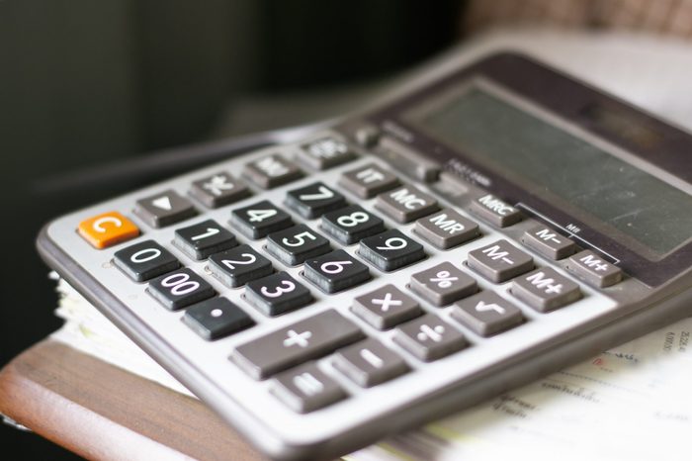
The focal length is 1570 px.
- real length of the orange c button at (107, 230)? No need to be exact.
- 2 centimetres
- real length of the number key at (335, 271)? No need to be exact.
- 2 centimetres
- Guess how far the calculator display screen at (563, 168) is from the lens. No need to be exact.
- 48 centimetres
- Give the depth of the orange c button at (107, 230) relative to the camera. No need to be exact.
- 46 centimetres
